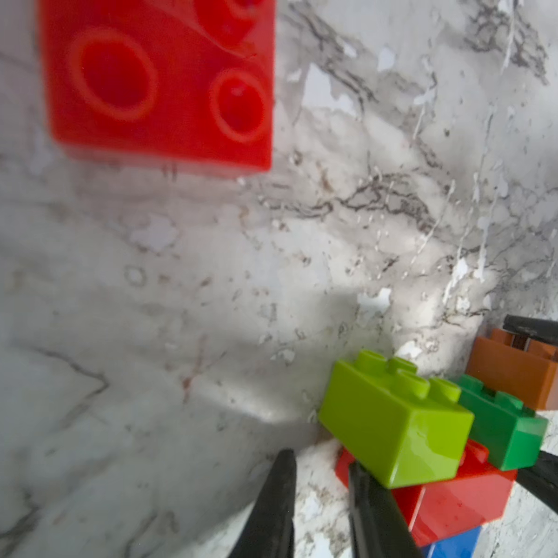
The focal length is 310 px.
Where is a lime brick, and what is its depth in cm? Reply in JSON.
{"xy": [395, 415], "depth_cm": 7.6}
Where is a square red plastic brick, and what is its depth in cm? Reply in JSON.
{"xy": [429, 516], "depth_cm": 8.9}
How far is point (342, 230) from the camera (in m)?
0.093
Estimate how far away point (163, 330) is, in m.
0.071
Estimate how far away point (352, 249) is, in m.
0.097
